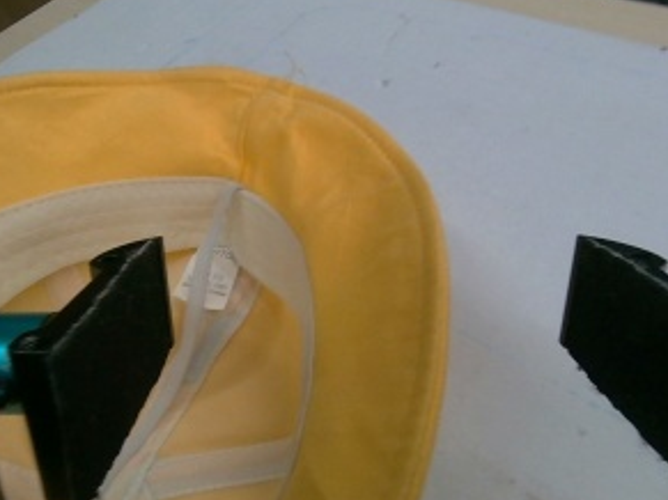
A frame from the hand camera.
Can you see whether the spot at pixel (294, 14) or the spot at pixel (662, 111) is farther from the camera? Answer: Of the pair the spot at pixel (294, 14) and the spot at pixel (662, 111), the one farther out is the spot at pixel (294, 14).
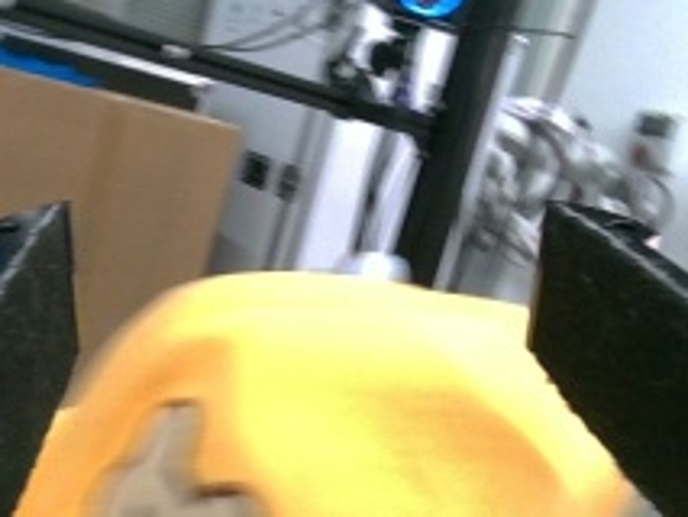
Can you see whether the spot at pixel (250, 185) or the spot at pixel (415, 56) is farther from the camera? Answer: Of the pair the spot at pixel (250, 185) and the spot at pixel (415, 56), the one farther out is the spot at pixel (250, 185).
